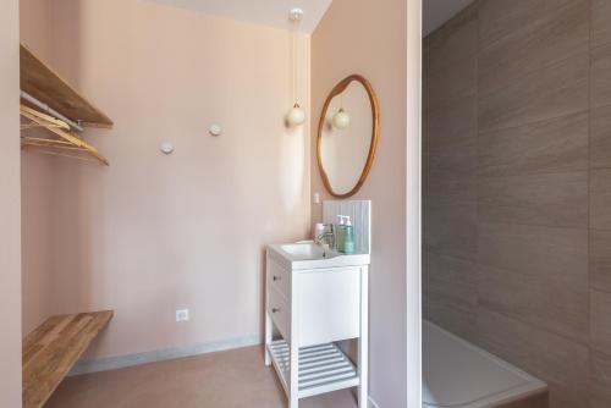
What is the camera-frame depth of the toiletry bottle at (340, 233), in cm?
174.9
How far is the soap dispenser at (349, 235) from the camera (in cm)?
168.1
